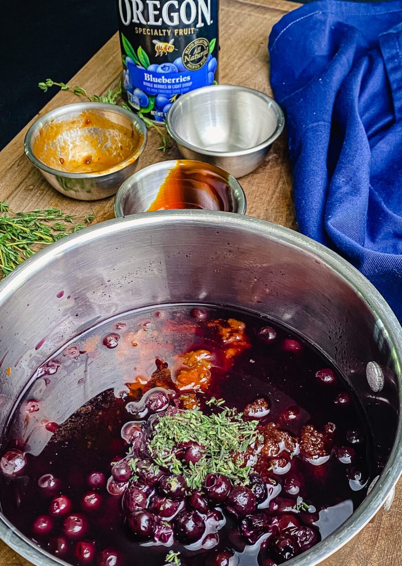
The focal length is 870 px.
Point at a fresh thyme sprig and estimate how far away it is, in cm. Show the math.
Location: (109, 100)
Endpoints: (47, 78), (169, 137)
Span in pixels = √((169 - 47)² + (137 - 78)²) = 136 px
True span ≈ 9.4 cm
Distance = focal length × true span / span in pixels = 870 × 9.4 / 136 = 60.1 cm
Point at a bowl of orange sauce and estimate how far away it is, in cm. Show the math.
Location: (180, 189)
Endpoints: (118, 192), (241, 187)
Span in pixels = √((241 - 118)² + (192 - 187)²) = 123 px
True span ≈ 7.4 cm
Distance = focal length × true span / span in pixels = 870 × 7.4 / 123 = 52.3 cm
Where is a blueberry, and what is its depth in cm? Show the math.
Location: (189, 527)
Endpoints: (186, 544), (192, 511)
Span in pixels = √((192 - 186)² + (544 - 511)²) = 34 px
True span ≈ 1.5 cm
Distance = focal length × true span / span in pixels = 870 × 1.5 / 34 = 38.4 cm
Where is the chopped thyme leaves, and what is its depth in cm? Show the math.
Location: (210, 443)
Endpoints: (149, 441), (250, 445)
Span in pixels = √((250 - 149)² + (445 - 441)²) = 101 px
True span ≈ 4.9 cm
Distance = focal length × true span / span in pixels = 870 × 4.9 / 101 = 42.2 cm
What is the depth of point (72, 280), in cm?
46.3
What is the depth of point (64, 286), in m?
0.463
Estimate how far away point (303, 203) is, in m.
0.521
